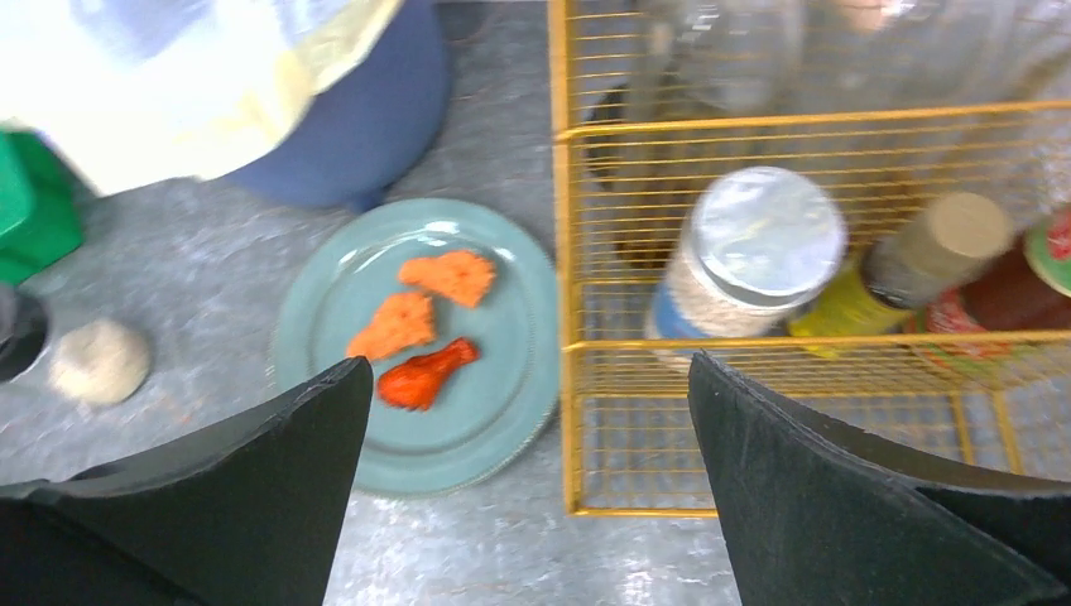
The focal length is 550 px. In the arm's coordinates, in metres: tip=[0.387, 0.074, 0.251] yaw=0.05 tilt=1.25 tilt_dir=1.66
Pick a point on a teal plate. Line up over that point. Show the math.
Teal plate: at (433, 451)
Where the gripper would land: (565, 452)
Offset right in the picture ≈ -0.088 m
Offset up in the picture ≈ 0.000 m
Picture right, in the arm's axes = (cos(yaw), sin(yaw)) = (cos(0.05), sin(0.05)) = (0.999, 0.050)
Picture up, in the arm's axes = (-sin(yaw), cos(yaw)) = (-0.050, 0.999)
Move = offset right * picture right + offset up * picture up = -0.088 * (0.999, 0.050) + 0.000 * (-0.050, 0.999) = (-0.088, -0.004) m
Target = tip + move = (0.387, 0.074) + (-0.088, -0.004) = (0.299, 0.070) m
Length of the move = sqrt((-0.088)^2 + (-0.004)^2) = 0.088 m
Lined up to begin with (within 0.02 m)? 0.088 >= 0.02, so no
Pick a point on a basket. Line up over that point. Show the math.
Basket: at (979, 413)
Where the gripper would land: (565, 452)
Offset right in the picture ≈ 0.271 m
Offset up in the picture ≈ 0.021 m
Picture right, in the arm's axes = (cos(yaw), sin(yaw)) = (cos(0.05), sin(0.05)) = (0.999, 0.050)
Picture up, in the arm's axes = (-sin(yaw), cos(yaw)) = (-0.050, 0.999)
Move = offset right * picture right + offset up * picture up = 0.271 * (0.999, 0.050) + 0.021 * (-0.050, 0.999) = (0.270, 0.035) m
Target = tip + move = (0.387, 0.074) + (0.270, 0.035) = (0.657, 0.109) m
Length of the move = sqrt(0.270^2 + 0.035^2) = 0.272 m
Lined up to begin with (within 0.02 m)? 0.272 >= 0.02, so no
